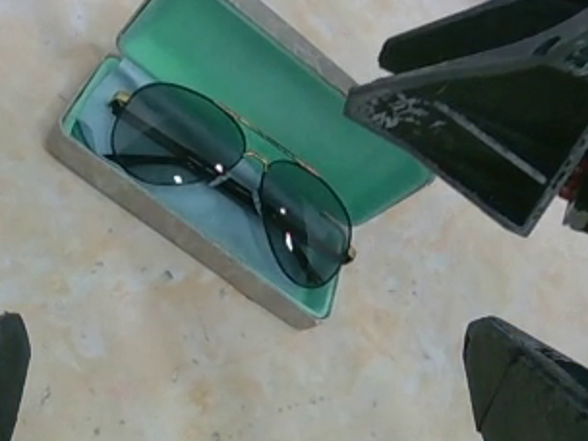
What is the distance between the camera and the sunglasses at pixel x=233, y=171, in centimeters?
around 37.8 cm
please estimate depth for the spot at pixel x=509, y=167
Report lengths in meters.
around 0.261 m
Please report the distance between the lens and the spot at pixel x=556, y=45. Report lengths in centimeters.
around 22.6 cm
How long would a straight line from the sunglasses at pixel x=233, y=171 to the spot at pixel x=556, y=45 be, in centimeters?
around 18.8 cm
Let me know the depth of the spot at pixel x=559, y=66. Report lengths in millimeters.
around 229 mm
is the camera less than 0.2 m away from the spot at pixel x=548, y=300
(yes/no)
no
